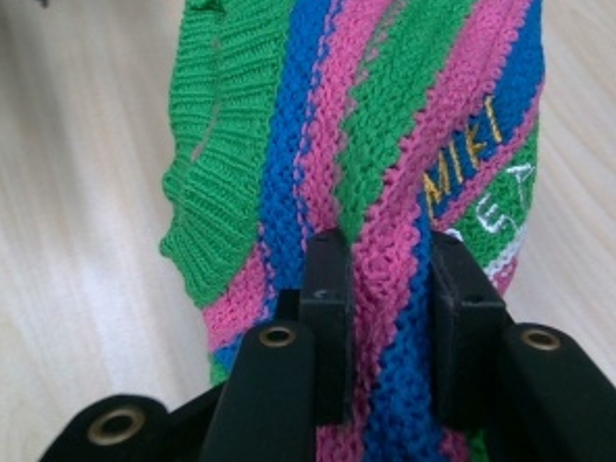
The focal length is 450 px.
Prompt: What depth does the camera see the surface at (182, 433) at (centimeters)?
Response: About 6.4 cm.

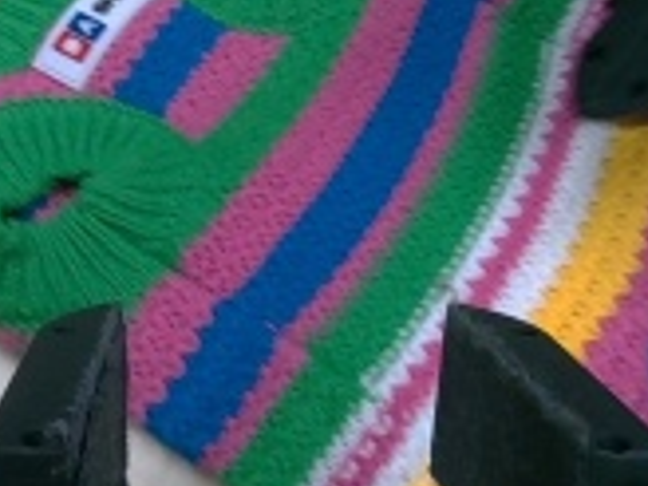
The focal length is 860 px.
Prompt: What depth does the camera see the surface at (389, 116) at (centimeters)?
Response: About 21.0 cm.

